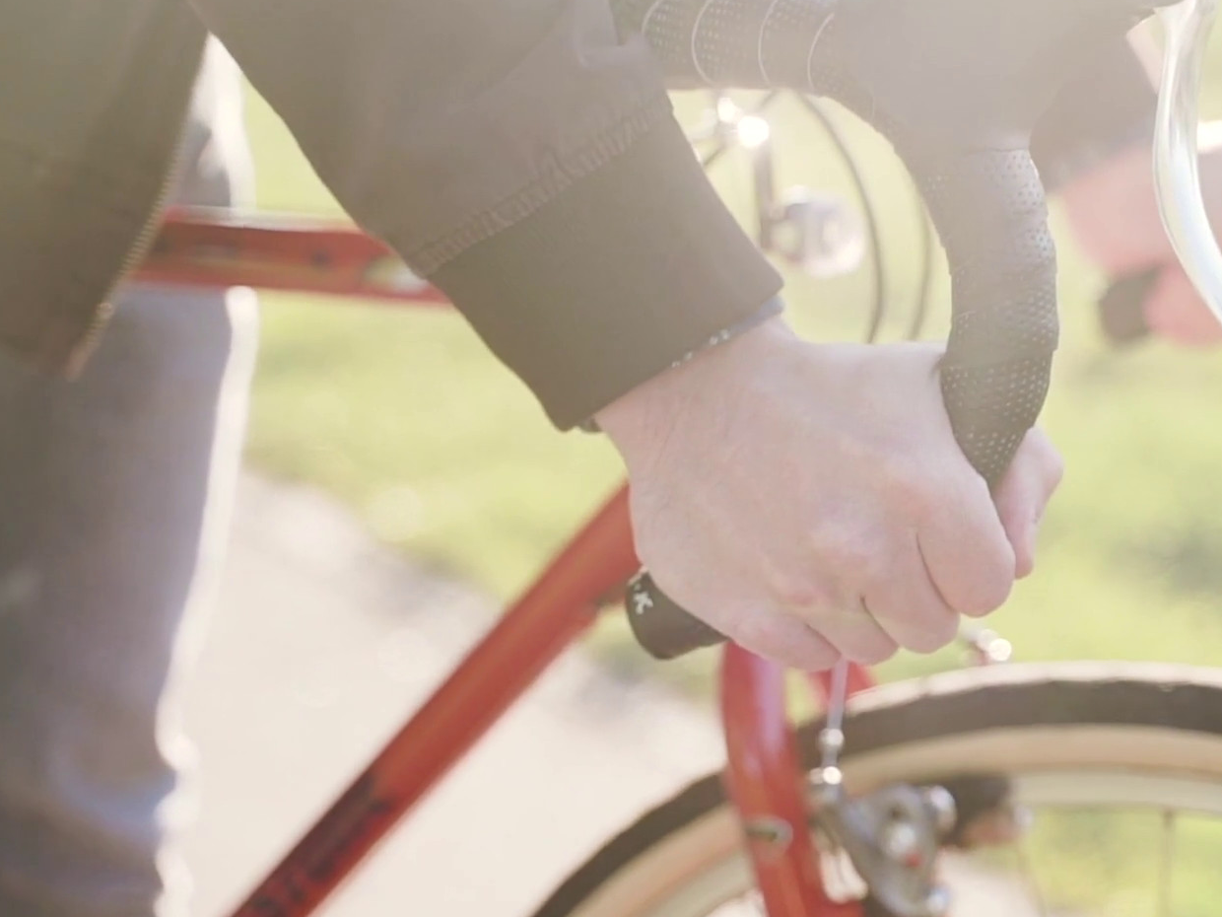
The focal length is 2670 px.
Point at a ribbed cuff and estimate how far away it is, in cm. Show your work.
Location: (613, 278)
Edges: (484, 339), (734, 222)
Span in the image = √((734 - 484)² + (339 - 222)²) = 276 px
Actual span ≈ 6.7 cm
Distance from the camera = focal length × actual span / span in the image = 2670 × 6.7 / 276 = 64.8 cm
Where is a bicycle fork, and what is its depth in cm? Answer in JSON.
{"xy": [804, 862], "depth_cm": 79.1}
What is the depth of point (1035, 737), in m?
0.799
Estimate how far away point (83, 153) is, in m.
0.786
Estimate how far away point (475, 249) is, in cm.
65.4
